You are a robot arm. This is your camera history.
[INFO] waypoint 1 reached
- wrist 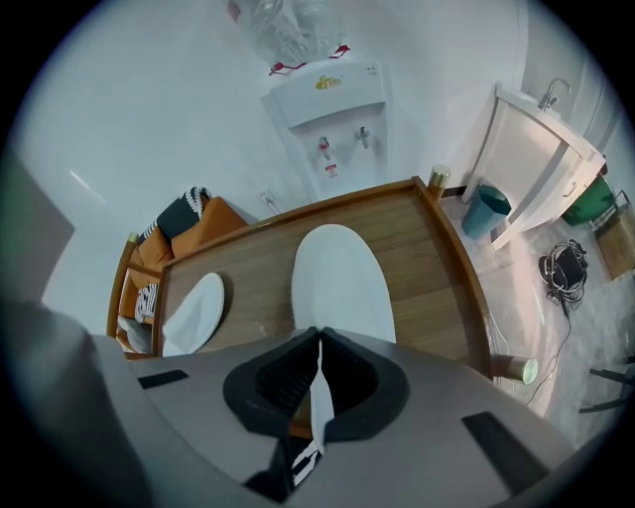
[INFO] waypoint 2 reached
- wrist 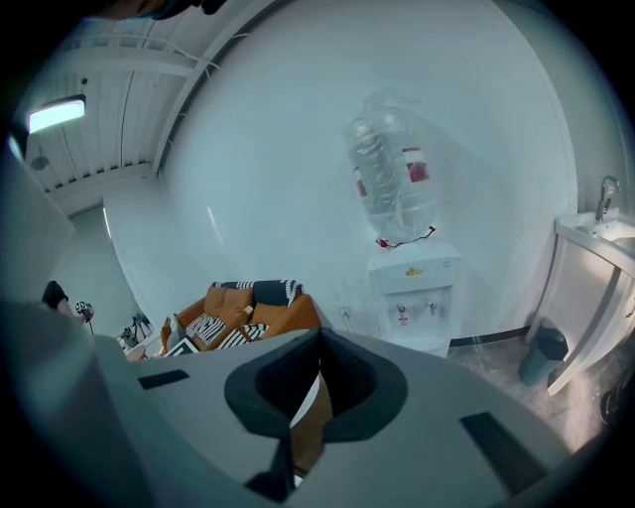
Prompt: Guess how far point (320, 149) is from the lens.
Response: 66.0 cm.

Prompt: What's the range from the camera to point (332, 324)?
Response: 111.6 cm.

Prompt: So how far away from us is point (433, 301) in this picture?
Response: 43.7 cm.

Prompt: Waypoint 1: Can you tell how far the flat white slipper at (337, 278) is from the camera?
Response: 16.0 cm.

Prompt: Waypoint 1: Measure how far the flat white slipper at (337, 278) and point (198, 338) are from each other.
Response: 26.1 cm.

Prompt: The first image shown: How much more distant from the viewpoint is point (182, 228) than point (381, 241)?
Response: 57.1 cm.

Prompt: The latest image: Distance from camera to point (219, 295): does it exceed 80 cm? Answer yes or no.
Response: Yes.

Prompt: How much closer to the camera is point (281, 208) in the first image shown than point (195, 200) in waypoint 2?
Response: 45.3 cm.

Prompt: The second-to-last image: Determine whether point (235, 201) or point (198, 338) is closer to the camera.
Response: Point (198, 338).

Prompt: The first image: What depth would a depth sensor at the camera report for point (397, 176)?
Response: 73.4 cm.

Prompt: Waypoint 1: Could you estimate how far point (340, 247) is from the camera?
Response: 17.2 cm.

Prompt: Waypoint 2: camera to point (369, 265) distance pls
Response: 50.4 cm.

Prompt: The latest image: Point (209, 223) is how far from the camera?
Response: 135.0 cm.

